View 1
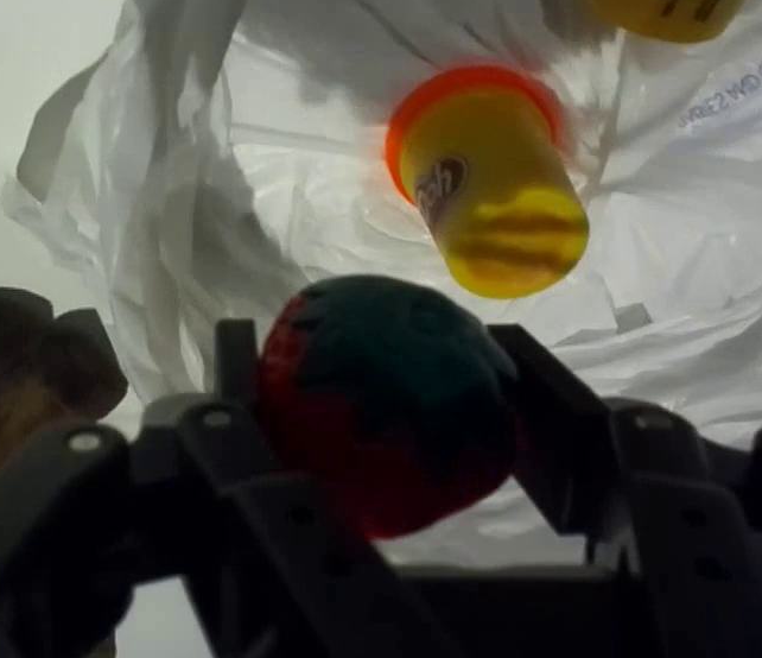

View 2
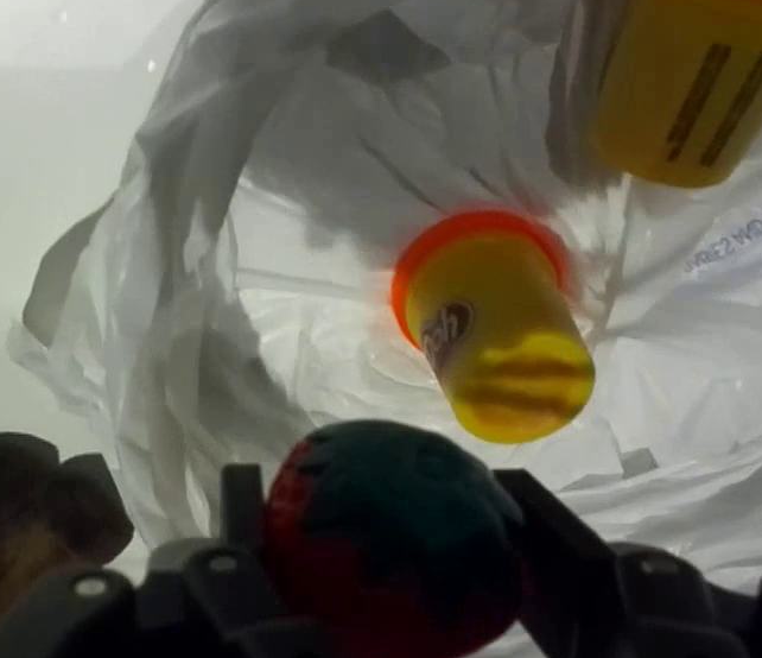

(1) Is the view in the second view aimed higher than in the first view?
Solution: yes
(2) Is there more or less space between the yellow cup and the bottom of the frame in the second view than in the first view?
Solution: less
